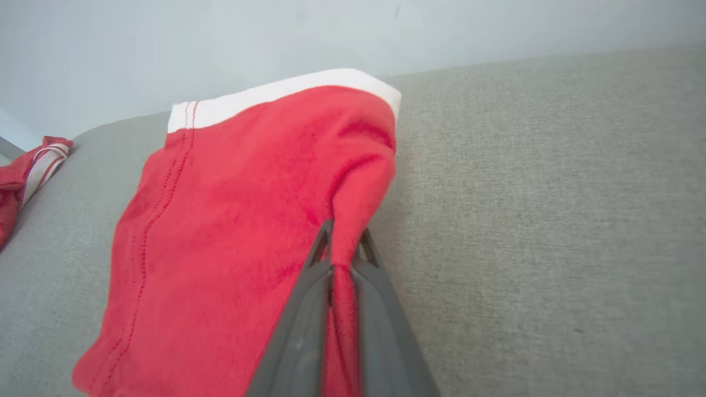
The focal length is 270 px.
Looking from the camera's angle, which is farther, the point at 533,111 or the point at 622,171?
the point at 533,111

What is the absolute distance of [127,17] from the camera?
0.406 metres

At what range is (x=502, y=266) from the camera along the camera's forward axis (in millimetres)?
128

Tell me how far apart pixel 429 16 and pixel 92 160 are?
0.454 m

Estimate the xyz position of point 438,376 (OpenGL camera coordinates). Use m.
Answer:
(0.035, -0.075, -0.111)

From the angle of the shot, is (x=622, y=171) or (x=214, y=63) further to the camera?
(x=214, y=63)

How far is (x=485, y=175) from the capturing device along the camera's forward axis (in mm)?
158

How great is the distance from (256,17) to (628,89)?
0.416 metres

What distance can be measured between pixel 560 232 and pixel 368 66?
0.354 meters

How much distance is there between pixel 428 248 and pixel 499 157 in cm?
7.4

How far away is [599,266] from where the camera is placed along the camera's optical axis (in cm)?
11.7

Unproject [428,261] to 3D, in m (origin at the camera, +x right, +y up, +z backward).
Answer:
(0.038, -0.033, -0.138)

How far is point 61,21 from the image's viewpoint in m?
0.431

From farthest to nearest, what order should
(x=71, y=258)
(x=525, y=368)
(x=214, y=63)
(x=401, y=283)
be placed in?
1. (x=214, y=63)
2. (x=71, y=258)
3. (x=401, y=283)
4. (x=525, y=368)

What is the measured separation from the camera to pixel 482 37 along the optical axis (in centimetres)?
33.7

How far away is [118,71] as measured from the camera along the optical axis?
503 millimetres

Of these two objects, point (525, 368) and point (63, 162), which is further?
point (63, 162)

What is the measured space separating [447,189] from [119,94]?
28.06 inches

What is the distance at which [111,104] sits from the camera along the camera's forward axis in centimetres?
58.8

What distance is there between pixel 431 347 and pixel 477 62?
374mm

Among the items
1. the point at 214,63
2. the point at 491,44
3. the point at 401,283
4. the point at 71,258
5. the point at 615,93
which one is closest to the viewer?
the point at 401,283

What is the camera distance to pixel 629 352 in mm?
98

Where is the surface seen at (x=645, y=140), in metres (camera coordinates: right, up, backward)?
(0.164, 0.032, -0.145)
